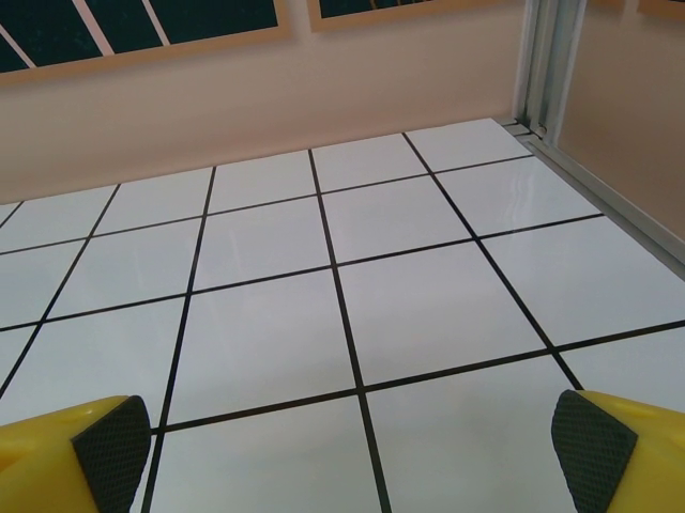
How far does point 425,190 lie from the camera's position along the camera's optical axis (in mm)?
353

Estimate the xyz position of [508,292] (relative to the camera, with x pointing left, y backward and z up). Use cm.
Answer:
(-10.0, -25.2, -1.9)

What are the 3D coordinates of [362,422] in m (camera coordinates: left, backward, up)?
(-0.009, -0.198, -0.076)

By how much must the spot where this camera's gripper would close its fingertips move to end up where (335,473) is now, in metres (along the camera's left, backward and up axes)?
(0.005, -0.088, -0.057)

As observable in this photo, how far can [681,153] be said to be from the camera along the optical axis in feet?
0.98

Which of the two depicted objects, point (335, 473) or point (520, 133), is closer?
point (335, 473)

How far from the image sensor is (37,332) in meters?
0.27

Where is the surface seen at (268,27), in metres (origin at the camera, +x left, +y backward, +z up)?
(0.070, -0.400, 0.223)

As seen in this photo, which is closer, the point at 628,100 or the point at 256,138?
the point at 628,100

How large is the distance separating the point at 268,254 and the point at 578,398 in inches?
9.86

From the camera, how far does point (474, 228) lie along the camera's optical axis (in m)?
0.30

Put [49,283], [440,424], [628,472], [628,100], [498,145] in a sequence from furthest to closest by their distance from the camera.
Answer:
[498,145]
[628,100]
[49,283]
[440,424]
[628,472]

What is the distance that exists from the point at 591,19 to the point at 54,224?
524 millimetres

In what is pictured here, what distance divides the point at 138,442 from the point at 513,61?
495 millimetres

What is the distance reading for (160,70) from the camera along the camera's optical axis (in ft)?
1.33

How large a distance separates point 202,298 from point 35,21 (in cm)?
31.1

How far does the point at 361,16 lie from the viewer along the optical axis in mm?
405

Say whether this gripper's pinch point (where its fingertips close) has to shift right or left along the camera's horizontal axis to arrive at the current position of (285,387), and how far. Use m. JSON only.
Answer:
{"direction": "left", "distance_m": 0.032}

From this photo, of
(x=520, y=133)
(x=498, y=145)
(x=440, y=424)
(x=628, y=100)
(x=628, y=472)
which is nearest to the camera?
(x=628, y=472)

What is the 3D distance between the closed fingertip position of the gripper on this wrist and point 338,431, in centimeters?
11.3

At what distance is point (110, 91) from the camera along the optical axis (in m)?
0.41

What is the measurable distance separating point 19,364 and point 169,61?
0.30 m

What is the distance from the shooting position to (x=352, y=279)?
0.913 ft

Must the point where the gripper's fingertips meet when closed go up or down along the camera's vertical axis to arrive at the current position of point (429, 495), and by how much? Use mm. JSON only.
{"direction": "down", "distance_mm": 61}

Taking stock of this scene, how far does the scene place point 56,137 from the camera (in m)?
0.43

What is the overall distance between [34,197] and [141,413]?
478 millimetres

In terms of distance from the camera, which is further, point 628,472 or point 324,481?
point 324,481
